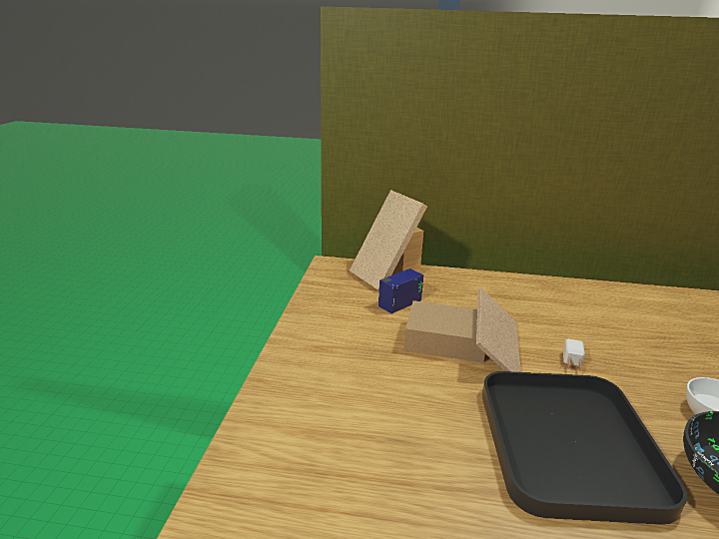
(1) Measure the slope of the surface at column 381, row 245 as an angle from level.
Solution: 58°
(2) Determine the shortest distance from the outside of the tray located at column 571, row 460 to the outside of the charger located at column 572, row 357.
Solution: 2 centimetres
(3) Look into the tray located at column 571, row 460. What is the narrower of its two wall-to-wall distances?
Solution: 15 centimetres
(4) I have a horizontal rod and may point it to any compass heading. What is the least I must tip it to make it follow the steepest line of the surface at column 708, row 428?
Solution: 63°
